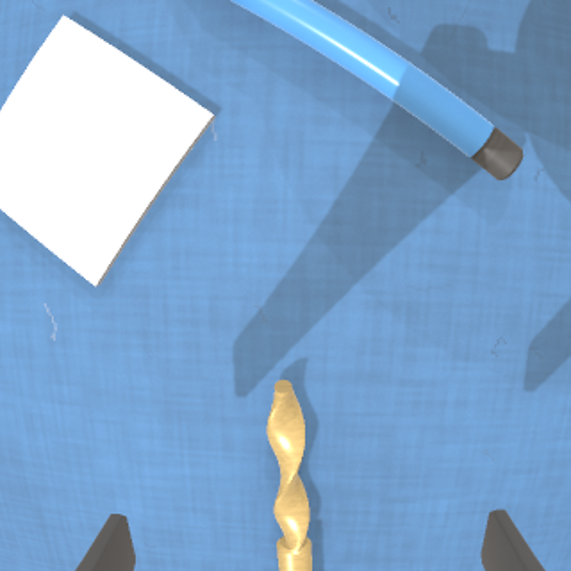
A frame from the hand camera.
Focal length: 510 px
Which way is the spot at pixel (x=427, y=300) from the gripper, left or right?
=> Right.
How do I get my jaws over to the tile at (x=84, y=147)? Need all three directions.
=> 0.059 m left, 0.086 m up, 0.040 m forward.
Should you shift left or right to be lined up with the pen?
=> Right.
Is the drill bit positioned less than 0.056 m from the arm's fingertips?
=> Yes.
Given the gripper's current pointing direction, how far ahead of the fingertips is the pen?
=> Roughly 0.033 m.
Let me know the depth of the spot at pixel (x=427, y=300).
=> Roughly 0.130 m.
